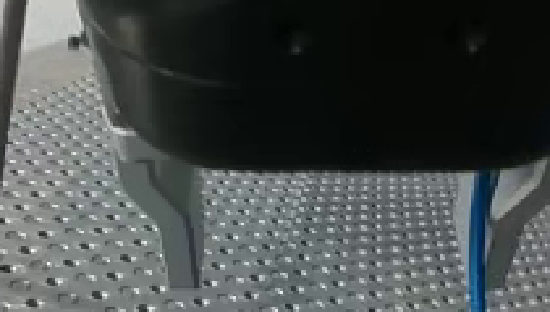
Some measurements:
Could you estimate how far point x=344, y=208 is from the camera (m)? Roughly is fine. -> 0.51 m from the camera.
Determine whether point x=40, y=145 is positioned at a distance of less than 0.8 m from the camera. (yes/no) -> Yes
